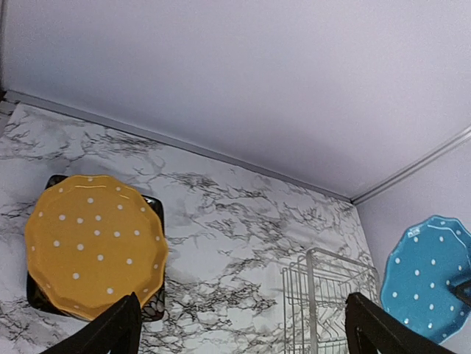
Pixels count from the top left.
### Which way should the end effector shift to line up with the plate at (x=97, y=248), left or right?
Left.

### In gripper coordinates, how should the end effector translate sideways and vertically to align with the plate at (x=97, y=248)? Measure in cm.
Left: 18.8 centimeters / down: 10.7 centimeters.

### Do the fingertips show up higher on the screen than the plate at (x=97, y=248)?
No.

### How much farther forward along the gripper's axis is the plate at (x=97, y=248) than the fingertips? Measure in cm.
15.7 centimeters.

